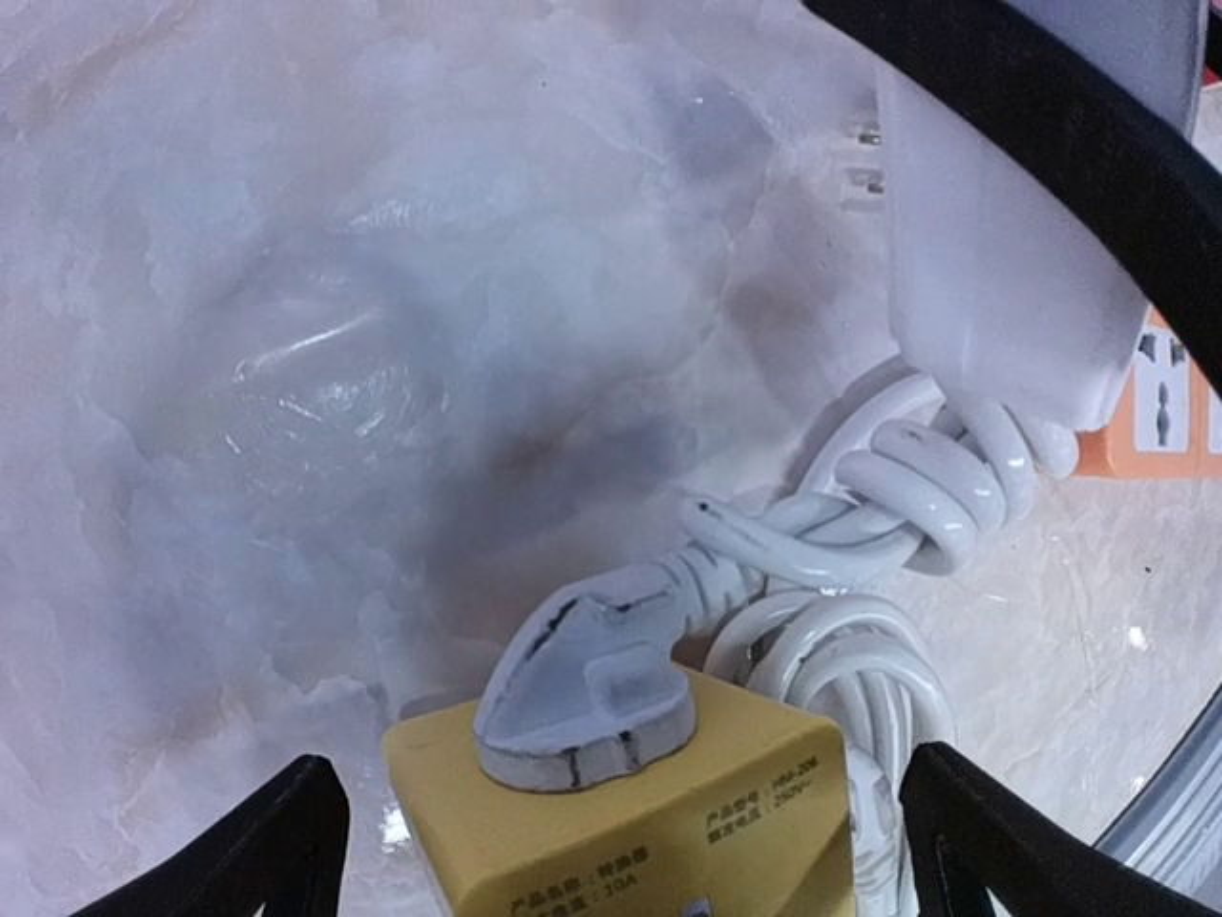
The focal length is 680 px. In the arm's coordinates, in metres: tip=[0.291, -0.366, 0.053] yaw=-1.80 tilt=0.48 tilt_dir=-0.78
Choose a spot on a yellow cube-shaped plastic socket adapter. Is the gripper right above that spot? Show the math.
Yellow cube-shaped plastic socket adapter: at (732, 826)
Spot straight below the gripper: (621, 794)
Offset right in the image ≈ 0.011 m
Offset up in the image ≈ 0.002 m
Image right, in the arm's axes = (cos(yaw), sin(yaw)) = (cos(-1.80), sin(-1.80)) = (-0.227, -0.974)
Image up, in the arm's axes = (-sin(yaw), cos(yaw)) = (0.974, -0.227)
Move = offset right × image right + offset up × image up = 0.011 × (-0.227, -0.974) + 0.002 × (0.974, -0.227) = (-0.001, -0.011) m
Target = tip + move = (0.291, -0.366) + (-0.001, -0.011) = (0.290, -0.377) m
Distance to move = √((-0.001)² + (-0.011)²) = 0.011 m
Lined up (within 0.02 m)? 0.011 < 0.02, so yes
